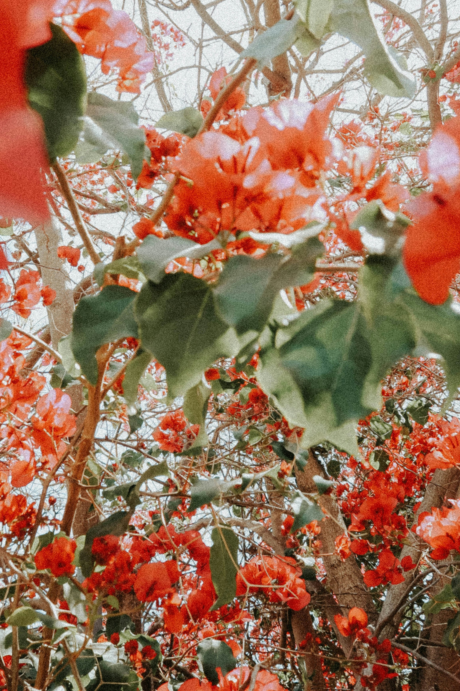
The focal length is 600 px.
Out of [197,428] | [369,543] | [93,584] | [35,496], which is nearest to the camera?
[197,428]

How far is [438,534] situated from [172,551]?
585mm

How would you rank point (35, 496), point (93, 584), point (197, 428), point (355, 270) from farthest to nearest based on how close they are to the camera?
point (35, 496) → point (93, 584) → point (197, 428) → point (355, 270)

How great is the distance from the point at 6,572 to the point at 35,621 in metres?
0.28

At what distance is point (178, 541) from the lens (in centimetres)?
183

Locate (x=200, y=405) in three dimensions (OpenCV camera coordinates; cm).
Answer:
(-3, 6, 63)

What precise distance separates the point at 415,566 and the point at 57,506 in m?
1.37

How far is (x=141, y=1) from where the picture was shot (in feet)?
9.12

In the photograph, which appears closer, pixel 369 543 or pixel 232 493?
pixel 232 493

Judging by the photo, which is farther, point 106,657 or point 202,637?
point 202,637

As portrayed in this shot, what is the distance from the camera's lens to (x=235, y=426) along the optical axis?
2423mm

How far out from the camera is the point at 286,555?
2.33 metres

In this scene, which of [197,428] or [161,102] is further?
[161,102]

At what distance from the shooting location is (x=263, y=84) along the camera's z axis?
2.58 meters

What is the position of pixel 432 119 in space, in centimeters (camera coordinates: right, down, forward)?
(81, -91, 247)

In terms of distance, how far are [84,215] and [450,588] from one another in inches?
56.7

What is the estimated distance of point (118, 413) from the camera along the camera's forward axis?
1.44 m

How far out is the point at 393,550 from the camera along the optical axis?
2.73 metres

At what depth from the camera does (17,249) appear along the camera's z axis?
91.0 inches

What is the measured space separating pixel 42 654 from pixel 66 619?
14.1 inches

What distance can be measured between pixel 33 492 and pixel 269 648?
1.32m

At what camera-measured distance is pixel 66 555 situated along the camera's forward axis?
889mm

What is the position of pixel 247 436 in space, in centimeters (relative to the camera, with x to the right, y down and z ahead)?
(6, 30, 200)
